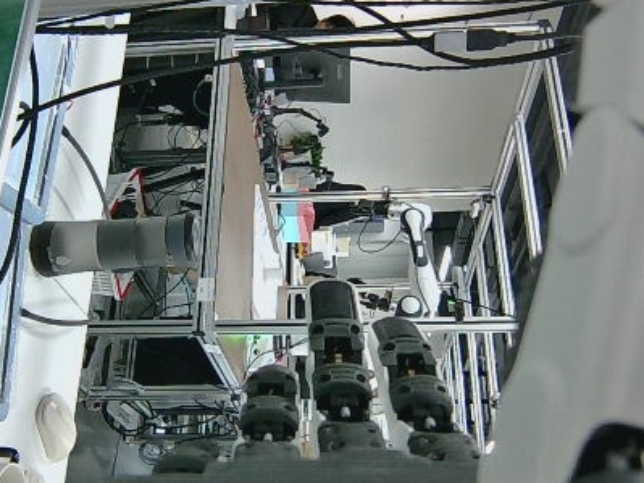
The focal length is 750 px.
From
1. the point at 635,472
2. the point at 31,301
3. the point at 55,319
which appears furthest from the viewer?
the point at 55,319

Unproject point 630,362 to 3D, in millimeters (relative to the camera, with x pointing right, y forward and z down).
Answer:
(28, 70, 11)

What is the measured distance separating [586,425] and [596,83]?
34 millimetres

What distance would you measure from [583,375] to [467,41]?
550 millimetres

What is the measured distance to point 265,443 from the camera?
0.192 metres

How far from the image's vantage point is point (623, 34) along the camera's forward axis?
7.5 cm

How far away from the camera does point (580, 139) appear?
3.10 inches

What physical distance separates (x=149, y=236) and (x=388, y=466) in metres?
0.960

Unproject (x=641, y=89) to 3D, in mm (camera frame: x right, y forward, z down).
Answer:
(30, 73, -14)

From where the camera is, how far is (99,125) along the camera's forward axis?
128.6 centimetres

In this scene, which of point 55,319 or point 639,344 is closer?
point 639,344

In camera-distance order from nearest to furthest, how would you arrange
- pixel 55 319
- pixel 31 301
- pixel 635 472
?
pixel 635 472 → pixel 31 301 → pixel 55 319

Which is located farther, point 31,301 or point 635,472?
point 31,301

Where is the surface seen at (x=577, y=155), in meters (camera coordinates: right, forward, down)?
(0.026, 0.078, -0.009)

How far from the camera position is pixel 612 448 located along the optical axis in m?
0.070

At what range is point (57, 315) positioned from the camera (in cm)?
109.5

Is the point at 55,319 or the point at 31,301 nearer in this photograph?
the point at 31,301

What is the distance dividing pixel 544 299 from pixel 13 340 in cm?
91.7

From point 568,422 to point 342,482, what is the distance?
3.2 cm

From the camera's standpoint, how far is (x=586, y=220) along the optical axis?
2.95 inches

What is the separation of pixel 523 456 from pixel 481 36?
0.554 metres

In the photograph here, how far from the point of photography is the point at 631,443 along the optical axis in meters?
0.070

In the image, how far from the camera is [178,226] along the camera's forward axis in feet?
3.370
